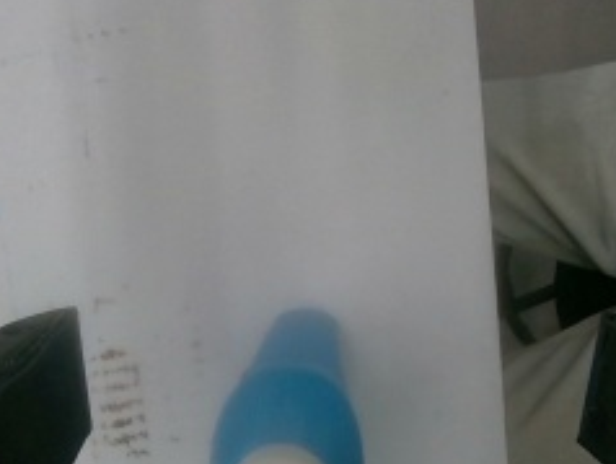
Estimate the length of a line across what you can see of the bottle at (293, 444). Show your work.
Actual size ≈ 4.9 cm
Edge pixels: (213, 444), (361, 444)
Size in pixels = 361 - 213 = 148 px
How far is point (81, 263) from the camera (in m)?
0.353
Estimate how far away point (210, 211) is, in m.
0.342
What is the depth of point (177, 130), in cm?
33.8
